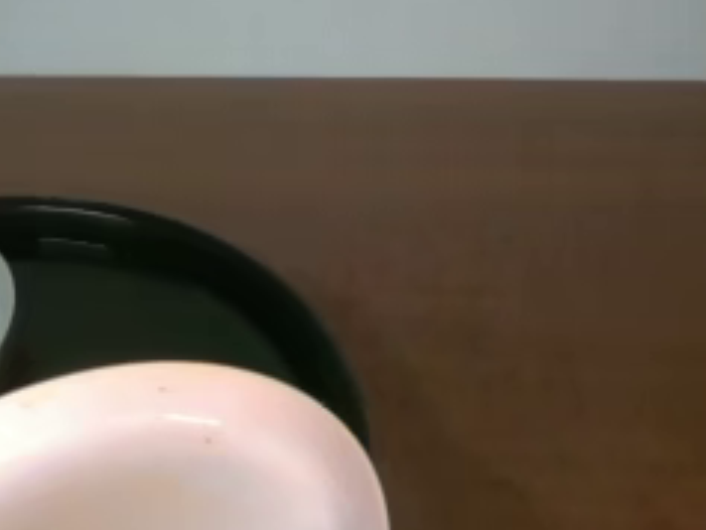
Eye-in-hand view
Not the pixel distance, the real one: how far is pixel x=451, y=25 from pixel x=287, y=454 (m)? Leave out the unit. 0.388
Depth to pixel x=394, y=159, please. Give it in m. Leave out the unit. 0.540
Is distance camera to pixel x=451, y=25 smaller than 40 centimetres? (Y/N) N
